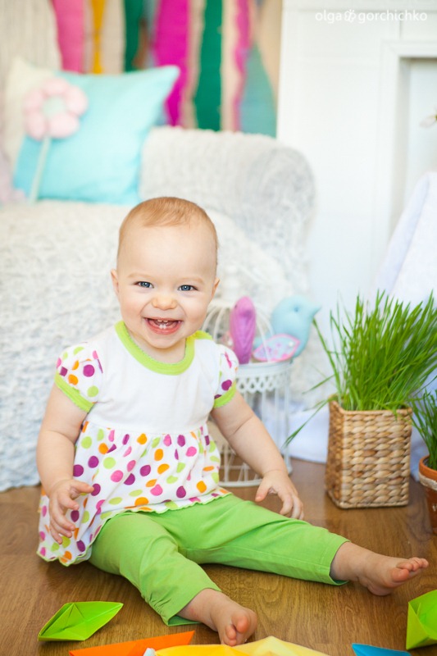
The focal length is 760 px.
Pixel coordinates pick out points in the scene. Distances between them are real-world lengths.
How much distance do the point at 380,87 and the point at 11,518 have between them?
1.47 m

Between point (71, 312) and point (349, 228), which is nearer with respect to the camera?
point (71, 312)

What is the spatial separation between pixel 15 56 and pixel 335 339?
1.25m

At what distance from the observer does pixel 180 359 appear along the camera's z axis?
1161 mm

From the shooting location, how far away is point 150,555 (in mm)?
985

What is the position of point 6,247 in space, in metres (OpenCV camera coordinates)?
(-0.41, -0.16, 1.47)

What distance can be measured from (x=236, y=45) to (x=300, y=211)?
2.60 ft

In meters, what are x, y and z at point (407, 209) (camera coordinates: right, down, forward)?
(0.38, -0.24, 1.53)

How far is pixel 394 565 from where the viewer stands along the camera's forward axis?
3.19 feet

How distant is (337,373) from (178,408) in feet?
1.27

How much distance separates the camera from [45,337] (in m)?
1.45

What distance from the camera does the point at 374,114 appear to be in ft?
6.79

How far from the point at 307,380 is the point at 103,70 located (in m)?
1.26

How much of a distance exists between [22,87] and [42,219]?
0.67m

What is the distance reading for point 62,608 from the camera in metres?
0.94

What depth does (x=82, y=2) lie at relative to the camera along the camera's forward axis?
94.3 inches

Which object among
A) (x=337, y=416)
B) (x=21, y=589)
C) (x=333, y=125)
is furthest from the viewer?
(x=333, y=125)

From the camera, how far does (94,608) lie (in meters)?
0.96

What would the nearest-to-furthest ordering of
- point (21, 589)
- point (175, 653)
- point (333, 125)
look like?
point (175, 653) → point (21, 589) → point (333, 125)

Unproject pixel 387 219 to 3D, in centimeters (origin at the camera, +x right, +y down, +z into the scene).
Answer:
(46, -30, 208)

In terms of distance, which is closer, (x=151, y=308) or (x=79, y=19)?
(x=151, y=308)

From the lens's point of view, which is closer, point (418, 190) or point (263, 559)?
point (263, 559)

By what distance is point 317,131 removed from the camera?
211cm
